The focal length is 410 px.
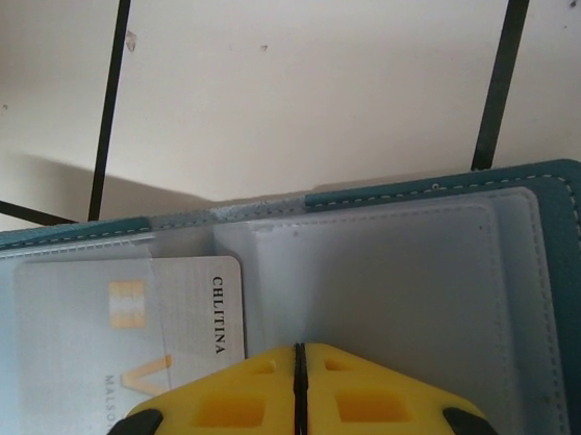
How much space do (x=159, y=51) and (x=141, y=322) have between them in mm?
71

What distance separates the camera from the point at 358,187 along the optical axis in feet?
0.313

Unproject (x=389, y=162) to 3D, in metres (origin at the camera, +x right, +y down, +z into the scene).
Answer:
(0.023, -0.012, 0.093)

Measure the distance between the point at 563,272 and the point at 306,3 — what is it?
8.2cm

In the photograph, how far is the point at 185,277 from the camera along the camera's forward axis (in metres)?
0.097

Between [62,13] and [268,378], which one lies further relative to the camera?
[62,13]

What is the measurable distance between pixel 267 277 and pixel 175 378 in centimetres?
3.2

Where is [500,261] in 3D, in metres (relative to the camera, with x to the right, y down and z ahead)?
(0.043, 0.009, 0.083)

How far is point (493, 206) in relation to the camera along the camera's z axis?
0.083 meters

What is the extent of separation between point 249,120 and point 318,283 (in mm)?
44

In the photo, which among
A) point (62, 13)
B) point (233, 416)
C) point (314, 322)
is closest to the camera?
point (233, 416)

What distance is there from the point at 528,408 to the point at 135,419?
76 millimetres

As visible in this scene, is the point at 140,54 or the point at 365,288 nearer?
the point at 365,288

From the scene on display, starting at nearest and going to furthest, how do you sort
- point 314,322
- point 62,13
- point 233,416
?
point 233,416, point 314,322, point 62,13

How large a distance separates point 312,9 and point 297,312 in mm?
72

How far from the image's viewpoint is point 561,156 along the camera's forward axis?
83mm

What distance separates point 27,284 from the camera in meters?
0.099

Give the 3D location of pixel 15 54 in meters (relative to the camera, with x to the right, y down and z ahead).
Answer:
(-0.086, -0.051, 0.128)

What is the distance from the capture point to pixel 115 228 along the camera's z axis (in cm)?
10.0

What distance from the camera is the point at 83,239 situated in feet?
0.326

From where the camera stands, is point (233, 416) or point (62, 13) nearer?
point (233, 416)

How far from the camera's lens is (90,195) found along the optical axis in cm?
12.1

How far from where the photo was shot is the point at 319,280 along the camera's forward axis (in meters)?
0.094
